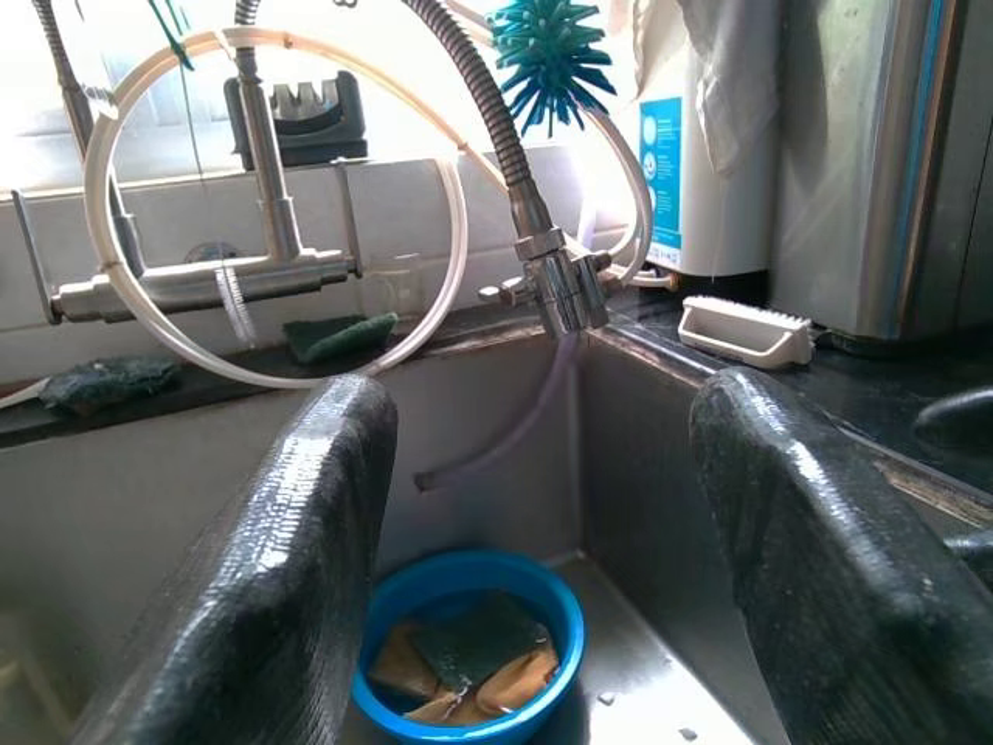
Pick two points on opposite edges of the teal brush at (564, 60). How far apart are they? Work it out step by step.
Physical size ≈ 5.0 cm
Endpoints: (503, 74), (606, 52)
Size in the image = √((606 − 503)² + (74 − 52)²) = 105 px
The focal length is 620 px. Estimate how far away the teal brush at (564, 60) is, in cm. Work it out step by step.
Depth = focal length × physical size / size in the image = 620 × 5.0 / 105 = 29.5 cm
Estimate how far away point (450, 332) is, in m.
0.452
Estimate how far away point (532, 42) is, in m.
0.288
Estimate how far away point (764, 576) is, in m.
0.077
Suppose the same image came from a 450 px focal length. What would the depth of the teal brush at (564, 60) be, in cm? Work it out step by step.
Depth = focal length × physical size / size in the image = 450 × 5.0 / 105 = 21.4 cm
